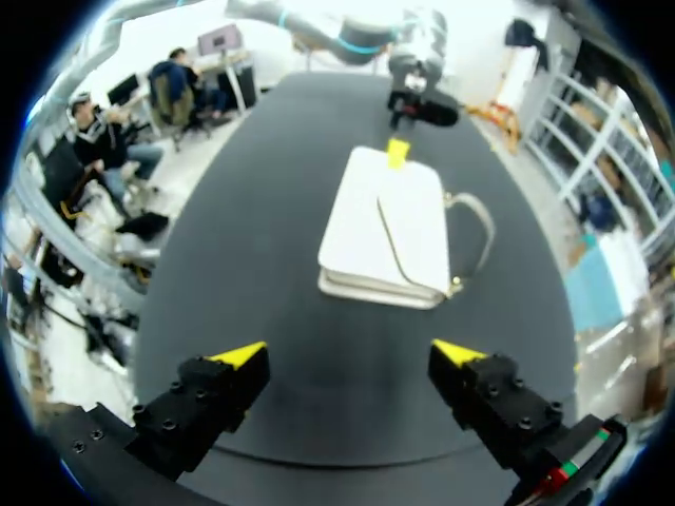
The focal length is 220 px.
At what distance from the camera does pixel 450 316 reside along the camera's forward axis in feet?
0.796

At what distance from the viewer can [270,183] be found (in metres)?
0.326

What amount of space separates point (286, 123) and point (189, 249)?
1.166ft

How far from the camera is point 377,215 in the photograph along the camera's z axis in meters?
0.230

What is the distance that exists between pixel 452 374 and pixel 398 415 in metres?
0.153

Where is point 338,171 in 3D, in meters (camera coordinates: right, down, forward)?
(-0.017, -0.151, 0.349)

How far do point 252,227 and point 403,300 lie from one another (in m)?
0.215

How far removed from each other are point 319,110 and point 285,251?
0.430 metres

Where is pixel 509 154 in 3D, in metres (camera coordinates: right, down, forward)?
(2.022, -1.355, 2.029)

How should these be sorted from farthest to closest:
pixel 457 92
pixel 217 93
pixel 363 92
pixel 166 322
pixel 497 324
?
pixel 457 92 → pixel 217 93 → pixel 363 92 → pixel 497 324 → pixel 166 322

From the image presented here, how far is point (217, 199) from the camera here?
1.007ft

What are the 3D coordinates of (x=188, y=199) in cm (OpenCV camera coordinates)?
(-27.7, -10.9, 30.7)

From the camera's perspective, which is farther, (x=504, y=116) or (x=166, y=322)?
(x=504, y=116)

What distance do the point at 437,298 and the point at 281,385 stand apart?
185 millimetres

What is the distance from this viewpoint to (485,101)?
2.091 meters

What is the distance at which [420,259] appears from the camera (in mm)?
209

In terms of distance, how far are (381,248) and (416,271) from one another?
0.039 meters

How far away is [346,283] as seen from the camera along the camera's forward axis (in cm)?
21.8

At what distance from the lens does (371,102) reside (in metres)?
0.526

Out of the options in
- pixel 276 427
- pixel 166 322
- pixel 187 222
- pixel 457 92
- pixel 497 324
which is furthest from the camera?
pixel 457 92

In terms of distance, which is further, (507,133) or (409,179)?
(507,133)

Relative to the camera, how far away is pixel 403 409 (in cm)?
19.0

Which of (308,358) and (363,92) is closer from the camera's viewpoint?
(308,358)
